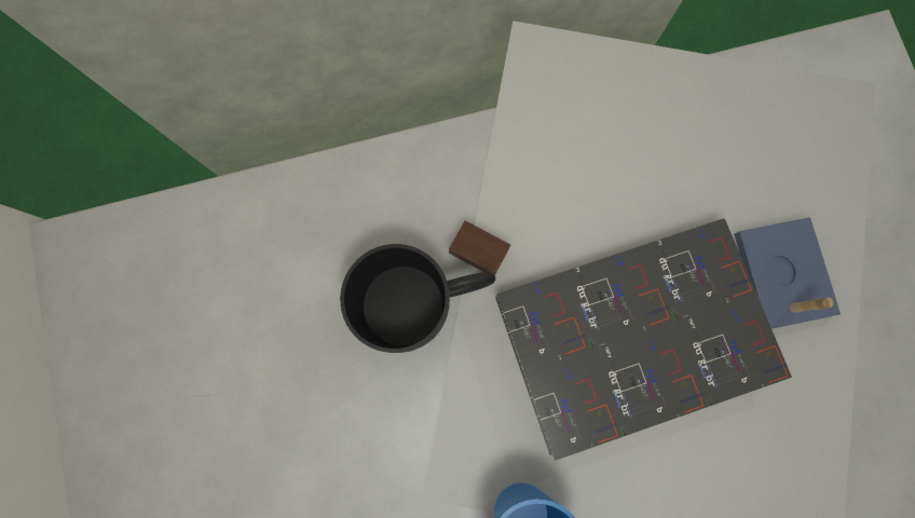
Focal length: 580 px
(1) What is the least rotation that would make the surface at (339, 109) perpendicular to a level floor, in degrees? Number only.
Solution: 0
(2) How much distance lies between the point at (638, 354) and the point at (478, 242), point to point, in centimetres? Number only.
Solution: 17
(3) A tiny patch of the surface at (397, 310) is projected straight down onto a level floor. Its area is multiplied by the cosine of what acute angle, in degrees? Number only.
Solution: 0
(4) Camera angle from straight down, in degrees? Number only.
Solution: 10
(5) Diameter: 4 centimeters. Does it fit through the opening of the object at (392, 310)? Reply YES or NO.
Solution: YES.
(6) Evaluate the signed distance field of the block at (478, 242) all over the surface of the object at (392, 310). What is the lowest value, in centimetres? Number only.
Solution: 1
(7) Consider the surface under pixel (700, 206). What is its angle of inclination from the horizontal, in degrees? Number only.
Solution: 0
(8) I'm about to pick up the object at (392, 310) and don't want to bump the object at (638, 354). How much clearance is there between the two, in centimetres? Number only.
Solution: 1
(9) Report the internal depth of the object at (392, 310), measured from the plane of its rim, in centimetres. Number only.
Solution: 7
